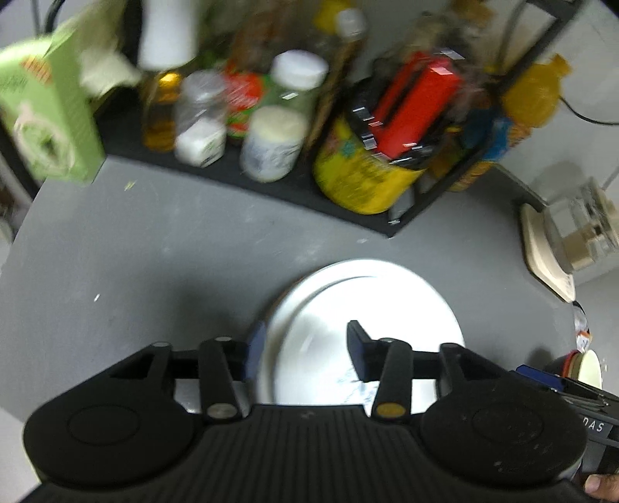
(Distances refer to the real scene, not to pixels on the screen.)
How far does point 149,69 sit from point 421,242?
1.167 feet

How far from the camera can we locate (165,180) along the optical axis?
266 millimetres

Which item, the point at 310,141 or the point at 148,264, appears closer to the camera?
the point at 148,264

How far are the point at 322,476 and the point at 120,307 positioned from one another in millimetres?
237

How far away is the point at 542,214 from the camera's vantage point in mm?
419

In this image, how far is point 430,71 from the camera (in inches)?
5.95

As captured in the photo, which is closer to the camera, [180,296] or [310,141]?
[180,296]

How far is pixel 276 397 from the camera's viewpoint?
0.194 metres

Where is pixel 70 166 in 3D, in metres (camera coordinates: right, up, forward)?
(-0.233, 0.091, 0.204)

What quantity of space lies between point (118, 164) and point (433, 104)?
30.7 centimetres

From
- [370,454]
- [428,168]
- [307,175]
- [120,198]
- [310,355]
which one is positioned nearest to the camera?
[370,454]

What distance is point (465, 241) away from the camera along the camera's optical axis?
1.244ft

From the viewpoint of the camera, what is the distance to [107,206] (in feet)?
0.774

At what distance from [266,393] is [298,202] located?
0.188m

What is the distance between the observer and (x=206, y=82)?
0.200 meters

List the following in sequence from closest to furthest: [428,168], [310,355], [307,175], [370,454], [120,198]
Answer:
[370,454] → [310,355] → [120,198] → [307,175] → [428,168]

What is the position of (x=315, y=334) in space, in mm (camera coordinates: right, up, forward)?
(7, -62, 227)

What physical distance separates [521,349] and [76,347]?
56.7 cm

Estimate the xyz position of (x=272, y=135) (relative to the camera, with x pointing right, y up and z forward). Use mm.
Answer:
(-31, 110, 242)

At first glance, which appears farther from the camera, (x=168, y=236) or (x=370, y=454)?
(x=168, y=236)

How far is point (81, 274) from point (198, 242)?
0.399ft

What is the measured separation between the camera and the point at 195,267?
0.810 ft

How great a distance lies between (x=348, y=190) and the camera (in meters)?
0.271
